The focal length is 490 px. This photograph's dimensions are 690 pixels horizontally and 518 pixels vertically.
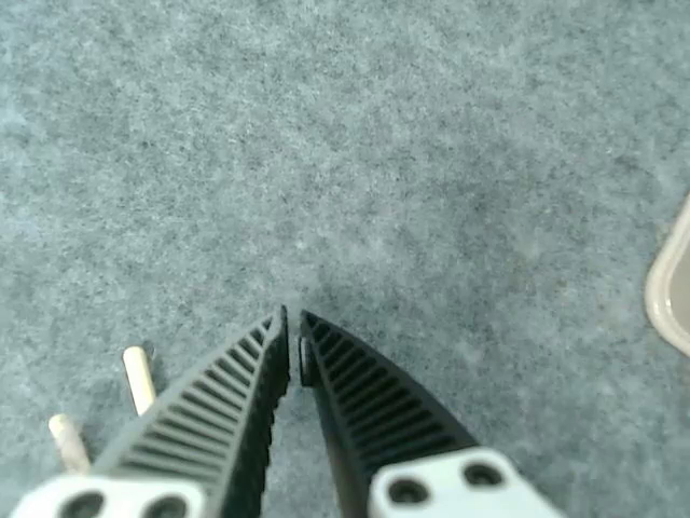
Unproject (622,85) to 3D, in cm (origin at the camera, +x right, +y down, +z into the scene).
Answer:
(10.7, -6.4, 18.2)

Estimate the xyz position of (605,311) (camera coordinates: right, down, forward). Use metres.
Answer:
(0.095, 0.019, 0.174)

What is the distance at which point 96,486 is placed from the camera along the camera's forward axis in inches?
2.86

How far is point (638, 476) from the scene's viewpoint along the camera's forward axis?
0.17 meters

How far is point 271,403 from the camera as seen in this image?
0.11m

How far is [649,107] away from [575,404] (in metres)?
0.11

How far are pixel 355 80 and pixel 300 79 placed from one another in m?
0.02

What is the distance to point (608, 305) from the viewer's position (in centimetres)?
17.4

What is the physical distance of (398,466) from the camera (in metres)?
0.08

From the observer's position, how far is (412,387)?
0.10 m

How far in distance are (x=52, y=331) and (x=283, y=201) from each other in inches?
3.38

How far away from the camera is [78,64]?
0.543 ft

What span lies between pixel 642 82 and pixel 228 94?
0.15 meters

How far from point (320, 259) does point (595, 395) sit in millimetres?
107

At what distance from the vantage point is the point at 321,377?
105 millimetres

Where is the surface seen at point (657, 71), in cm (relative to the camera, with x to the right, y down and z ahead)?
(12.1, -7.0, 18.4)

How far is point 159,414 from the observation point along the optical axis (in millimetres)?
91
